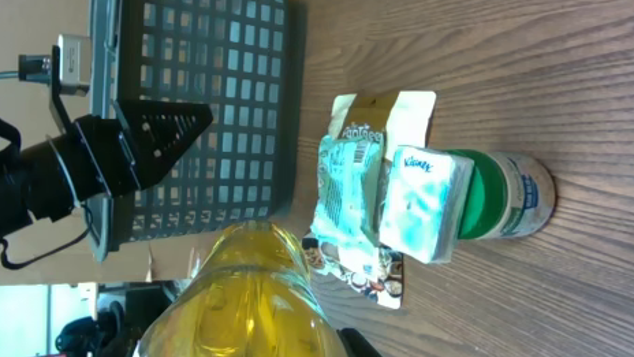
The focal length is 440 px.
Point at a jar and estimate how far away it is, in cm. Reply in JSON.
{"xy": [511, 190], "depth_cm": 30.4}
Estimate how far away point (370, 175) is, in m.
0.462
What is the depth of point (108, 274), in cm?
98.1
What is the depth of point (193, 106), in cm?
35.6
